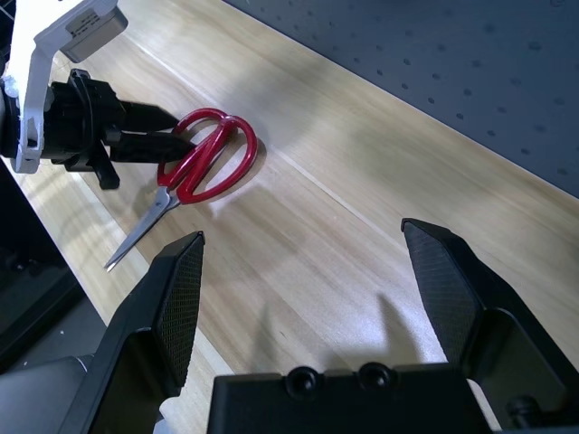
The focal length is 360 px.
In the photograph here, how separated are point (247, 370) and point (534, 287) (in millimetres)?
187

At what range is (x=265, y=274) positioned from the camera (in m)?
0.256

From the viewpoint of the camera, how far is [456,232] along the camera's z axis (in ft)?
0.772

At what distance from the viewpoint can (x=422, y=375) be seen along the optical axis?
0.063 m

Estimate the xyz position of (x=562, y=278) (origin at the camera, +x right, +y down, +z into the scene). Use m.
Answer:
(0.167, 0.037, 0.212)

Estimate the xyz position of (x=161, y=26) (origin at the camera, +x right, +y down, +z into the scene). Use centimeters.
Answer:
(-13.3, -20.6, 38.1)

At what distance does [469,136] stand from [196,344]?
24.4 cm

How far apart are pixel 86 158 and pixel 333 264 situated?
0.188 m

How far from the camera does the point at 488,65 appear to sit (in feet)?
0.672

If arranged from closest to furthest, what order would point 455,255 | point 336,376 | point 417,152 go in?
point 336,376
point 455,255
point 417,152

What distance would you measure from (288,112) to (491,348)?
254 millimetres

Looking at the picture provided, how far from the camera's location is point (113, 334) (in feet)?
0.249

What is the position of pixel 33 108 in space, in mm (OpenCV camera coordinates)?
(-145, -63, 203)

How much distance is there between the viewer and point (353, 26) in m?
0.262

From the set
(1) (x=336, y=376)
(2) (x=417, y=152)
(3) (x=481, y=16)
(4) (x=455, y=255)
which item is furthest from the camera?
(2) (x=417, y=152)

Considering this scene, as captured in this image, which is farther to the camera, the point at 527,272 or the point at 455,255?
the point at 527,272

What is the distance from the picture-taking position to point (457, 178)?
9.78 inches

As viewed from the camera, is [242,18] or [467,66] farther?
[242,18]

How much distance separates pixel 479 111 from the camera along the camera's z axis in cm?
23.3

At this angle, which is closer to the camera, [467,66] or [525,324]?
[525,324]

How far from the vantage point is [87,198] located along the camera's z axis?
0.311 meters

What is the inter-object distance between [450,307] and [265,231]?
0.186m

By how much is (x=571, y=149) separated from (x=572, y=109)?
1.13 inches
